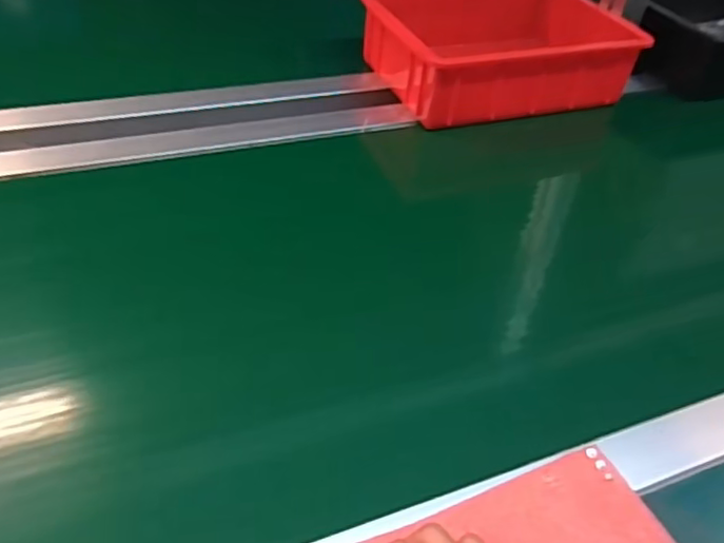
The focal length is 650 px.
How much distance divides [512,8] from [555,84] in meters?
0.19

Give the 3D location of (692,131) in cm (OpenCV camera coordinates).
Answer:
(60.6, -25.7, 119.3)

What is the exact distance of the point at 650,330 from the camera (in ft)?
4.96

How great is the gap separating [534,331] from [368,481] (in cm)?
72.0

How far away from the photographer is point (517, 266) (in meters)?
1.07

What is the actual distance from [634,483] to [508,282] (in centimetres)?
65.6

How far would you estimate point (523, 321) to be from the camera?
1128mm

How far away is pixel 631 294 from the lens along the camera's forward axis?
4.812ft

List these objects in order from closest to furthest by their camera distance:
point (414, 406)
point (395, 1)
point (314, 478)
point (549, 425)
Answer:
point (395, 1) → point (314, 478) → point (414, 406) → point (549, 425)

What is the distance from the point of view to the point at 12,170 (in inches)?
23.43

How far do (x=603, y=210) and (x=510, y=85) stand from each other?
73.7 centimetres

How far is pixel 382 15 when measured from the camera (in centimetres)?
74.7

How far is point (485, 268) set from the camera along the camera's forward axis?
1035 mm

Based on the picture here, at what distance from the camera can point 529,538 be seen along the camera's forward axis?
0.37 metres

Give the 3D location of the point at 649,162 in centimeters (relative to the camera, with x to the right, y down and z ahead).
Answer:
(56.5, -21.4, 128.1)

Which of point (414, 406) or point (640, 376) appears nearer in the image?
point (414, 406)

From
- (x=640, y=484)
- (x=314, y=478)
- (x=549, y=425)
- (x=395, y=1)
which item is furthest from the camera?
(x=549, y=425)

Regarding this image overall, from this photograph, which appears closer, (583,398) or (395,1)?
(395,1)

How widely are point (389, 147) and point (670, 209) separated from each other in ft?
2.72

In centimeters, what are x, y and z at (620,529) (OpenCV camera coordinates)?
(14.6, 14.6, 37.8)

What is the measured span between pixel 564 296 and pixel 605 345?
0.511 ft

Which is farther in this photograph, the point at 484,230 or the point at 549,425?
the point at 549,425

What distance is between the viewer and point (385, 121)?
72.6 centimetres
